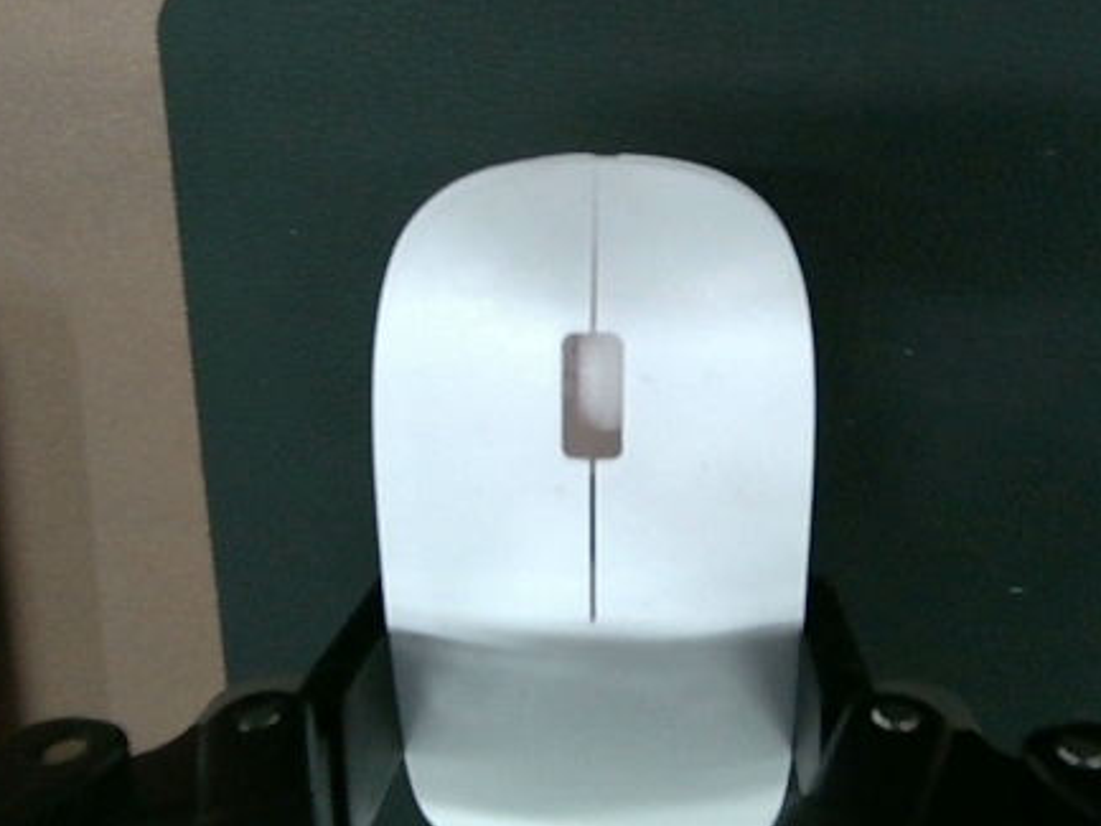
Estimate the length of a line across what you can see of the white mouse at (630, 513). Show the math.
Physical size ~ 5.4 cm
Edge pixels: (377, 513), (809, 513)
Size in pixels = 809 - 377 = 432 px
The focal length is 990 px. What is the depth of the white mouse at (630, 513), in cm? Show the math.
Depth = focal length * physical size / size in pixels = 990 * 5.4 / 432 = 12.4 cm
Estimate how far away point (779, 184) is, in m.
0.159
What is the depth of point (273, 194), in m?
0.165
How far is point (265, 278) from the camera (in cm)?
16.8
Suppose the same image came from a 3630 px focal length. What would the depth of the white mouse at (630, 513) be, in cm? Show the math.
Depth = focal length * physical size / size in pixels = 3630 * 5.4 / 432 = 45.4 cm
